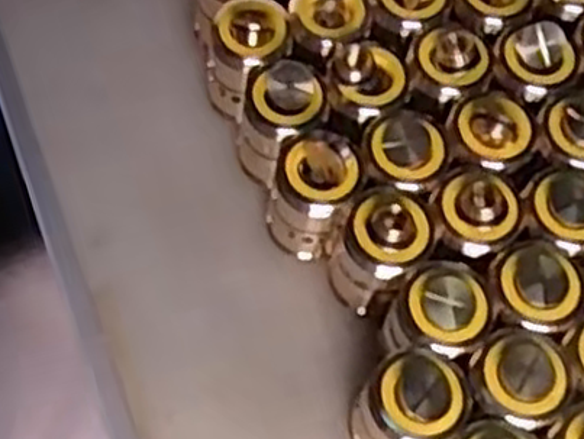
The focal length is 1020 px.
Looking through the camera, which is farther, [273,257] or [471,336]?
[273,257]

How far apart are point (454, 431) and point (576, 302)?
0.07 m

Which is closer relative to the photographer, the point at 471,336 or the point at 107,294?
the point at 471,336

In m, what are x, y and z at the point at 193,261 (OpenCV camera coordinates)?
(-0.048, 0.020, 0.497)

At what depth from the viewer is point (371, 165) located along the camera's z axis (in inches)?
18.13

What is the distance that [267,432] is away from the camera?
462 mm

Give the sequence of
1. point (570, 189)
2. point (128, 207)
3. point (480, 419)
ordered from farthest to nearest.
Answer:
point (128, 207) > point (570, 189) > point (480, 419)

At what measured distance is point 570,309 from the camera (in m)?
0.43

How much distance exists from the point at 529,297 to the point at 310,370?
0.340 feet

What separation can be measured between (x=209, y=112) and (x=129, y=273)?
0.305ft

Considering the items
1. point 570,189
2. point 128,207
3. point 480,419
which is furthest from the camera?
point 128,207

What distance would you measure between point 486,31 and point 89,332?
0.778ft

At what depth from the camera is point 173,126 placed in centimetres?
51.5

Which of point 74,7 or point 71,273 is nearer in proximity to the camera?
point 71,273

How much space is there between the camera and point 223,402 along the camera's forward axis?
1.544ft

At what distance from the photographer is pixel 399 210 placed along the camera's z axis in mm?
438

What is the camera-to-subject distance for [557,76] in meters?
0.48

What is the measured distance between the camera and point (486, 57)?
47.7cm

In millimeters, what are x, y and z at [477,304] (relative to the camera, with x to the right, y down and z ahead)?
(74, 34, 426)

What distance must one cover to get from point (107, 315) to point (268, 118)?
0.402 ft

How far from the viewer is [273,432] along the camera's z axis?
0.46m

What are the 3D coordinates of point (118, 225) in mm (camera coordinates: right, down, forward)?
(-85, 3, 499)

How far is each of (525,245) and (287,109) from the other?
0.384 ft
